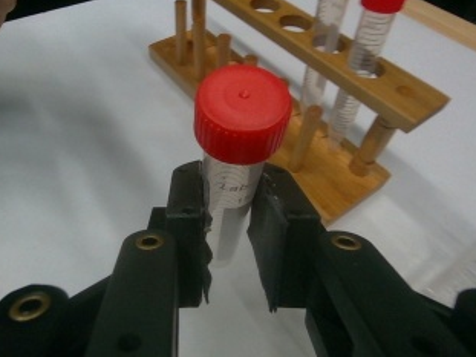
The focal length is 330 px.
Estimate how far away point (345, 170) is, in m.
0.241
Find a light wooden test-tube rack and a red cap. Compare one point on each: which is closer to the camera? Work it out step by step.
Light wooden test-tube rack: pixel (340, 176), depth ≈ 23.8 cm
Red cap: pixel (242, 94), depth ≈ 6.6 cm
Compare the depths: 6.6 < 23.8
Closer: red cap
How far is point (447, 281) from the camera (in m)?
0.205
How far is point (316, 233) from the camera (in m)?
0.074
